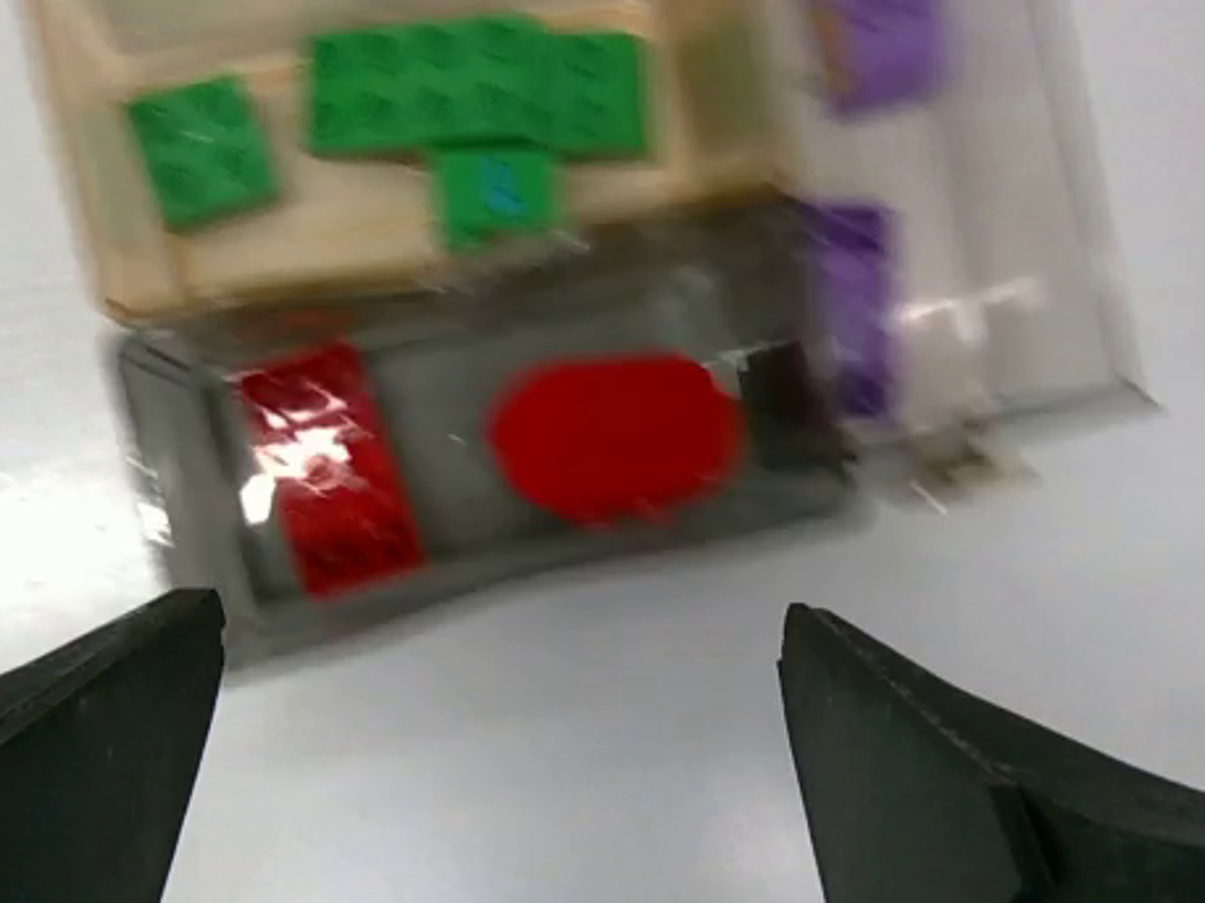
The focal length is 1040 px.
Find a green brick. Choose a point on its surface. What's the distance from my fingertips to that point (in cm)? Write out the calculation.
Where the fingertips would meet: pixel (494, 623), depth ~ 14.9 cm
Green brick: pixel (206, 156), depth ~ 26.4 cm
Forward = object depth - fingertip depth = 26.4 - 14.9 = 11.5 cm
Right of the fingertips ~ -7.9 cm
Down from the fingertips ~ -10.7 cm
Straight-line distance = sqrt(forward**2 + right**2 + down**2) = sqrt(11.5**2 + (-7.9)**2 + (-10.7)**2) = 17.6 cm
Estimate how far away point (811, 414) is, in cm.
26.1
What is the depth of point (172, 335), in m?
0.233
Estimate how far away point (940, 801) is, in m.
0.089
